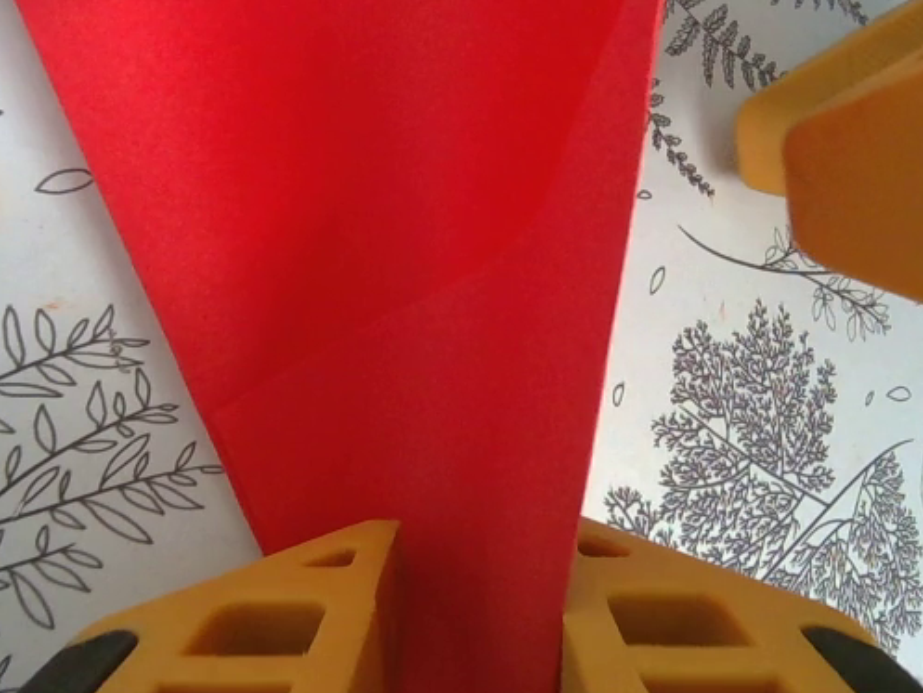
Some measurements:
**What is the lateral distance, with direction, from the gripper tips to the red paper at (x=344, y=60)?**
left by 0.7 inches

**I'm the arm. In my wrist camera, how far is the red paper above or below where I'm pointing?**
up by 2.2 inches

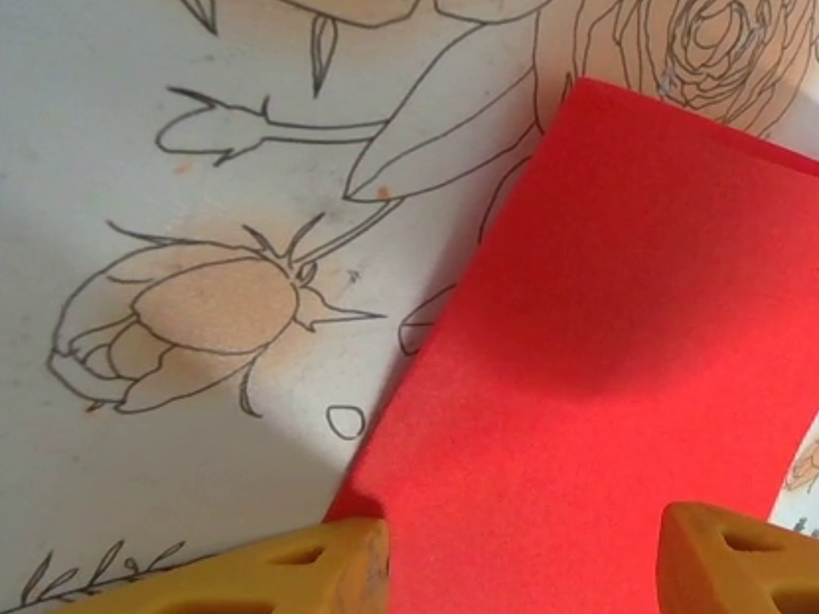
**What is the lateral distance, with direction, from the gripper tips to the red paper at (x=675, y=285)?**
right by 0.8 inches

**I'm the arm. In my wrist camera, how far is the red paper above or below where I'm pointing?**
up by 1.1 inches

